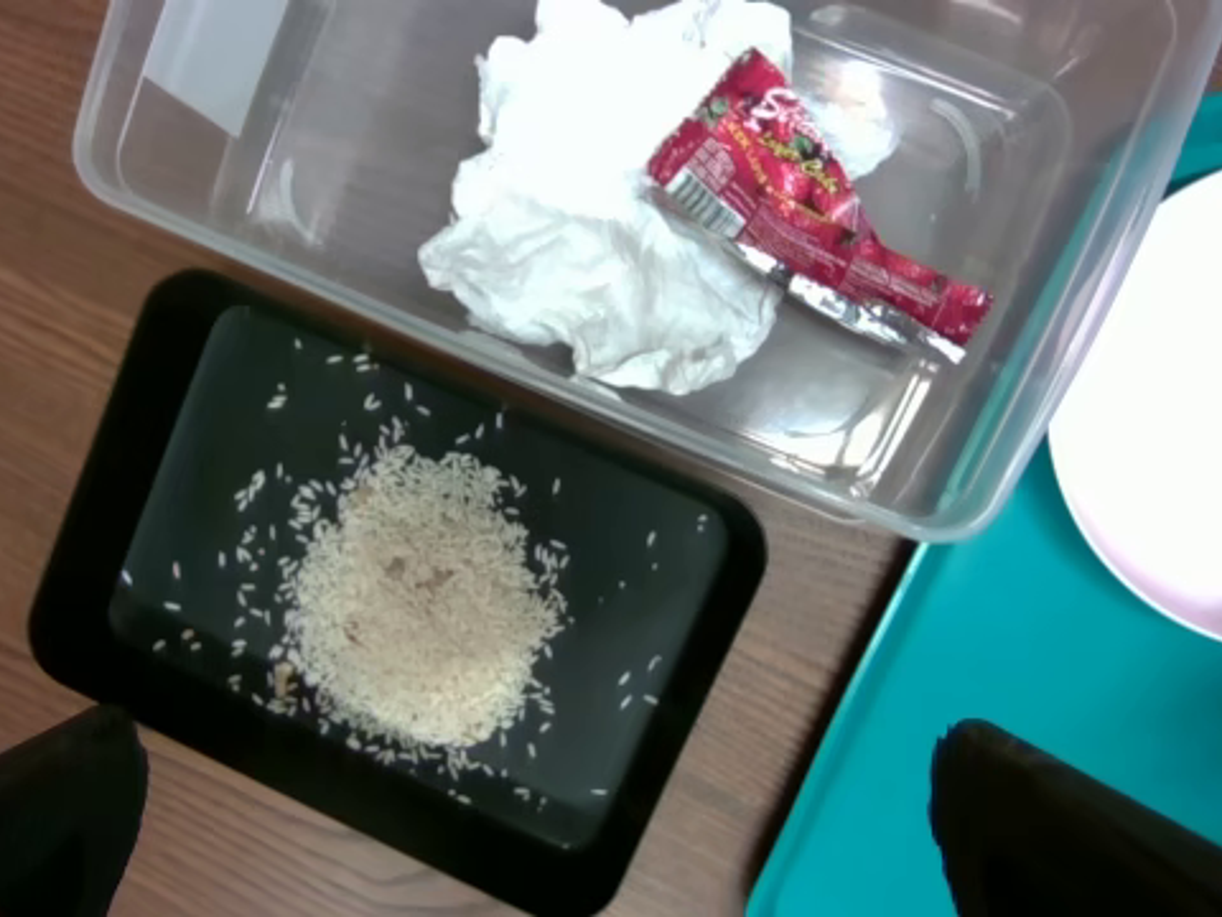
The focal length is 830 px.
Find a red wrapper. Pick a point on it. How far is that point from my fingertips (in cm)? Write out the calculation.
Where the fingertips would meet: pixel (535, 755), depth ≈ 9.5 cm
Red wrapper: pixel (747, 169), depth ≈ 31.3 cm
Forward = object depth - fingertip depth = 31.3 - 9.5 = 21.8 cm
Right of the fingertips ≈ 7.8 cm
Down from the fingertips ≈ -14.5 cm
Straight-line distance = sqrt(forward^2 + right^2 + down^2) = sqrt(21.8^2 + 7.8^2 + (-14.5)^2) = 27.3 cm
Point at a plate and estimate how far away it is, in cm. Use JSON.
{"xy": [1205, 421], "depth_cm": 32.4}
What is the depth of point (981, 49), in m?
0.327
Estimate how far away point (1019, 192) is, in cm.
32.8
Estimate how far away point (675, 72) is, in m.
0.316
